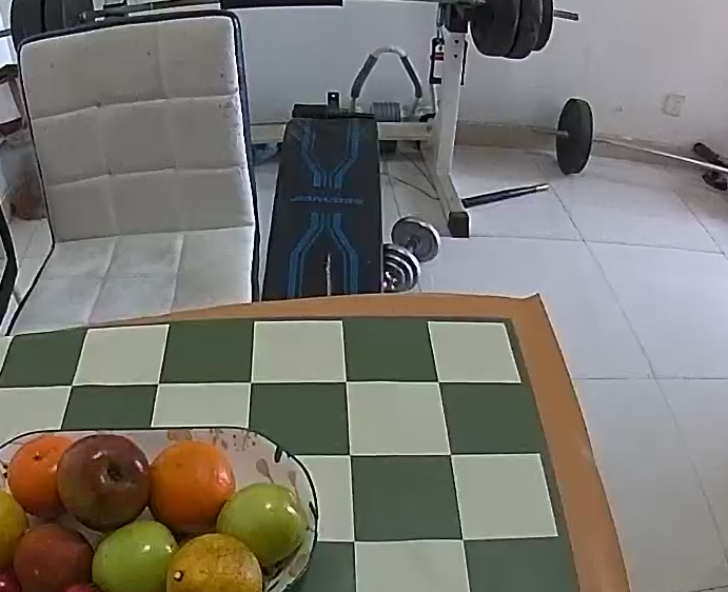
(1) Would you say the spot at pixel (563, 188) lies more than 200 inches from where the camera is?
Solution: no
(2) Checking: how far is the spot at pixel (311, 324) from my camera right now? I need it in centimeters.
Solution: 59.2 centimeters
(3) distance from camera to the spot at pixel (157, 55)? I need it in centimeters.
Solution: 102.2 centimeters
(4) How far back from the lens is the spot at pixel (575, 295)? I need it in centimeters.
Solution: 181.5 centimeters
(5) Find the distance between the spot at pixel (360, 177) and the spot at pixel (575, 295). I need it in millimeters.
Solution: 690 millimeters
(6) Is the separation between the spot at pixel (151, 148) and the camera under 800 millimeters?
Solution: no
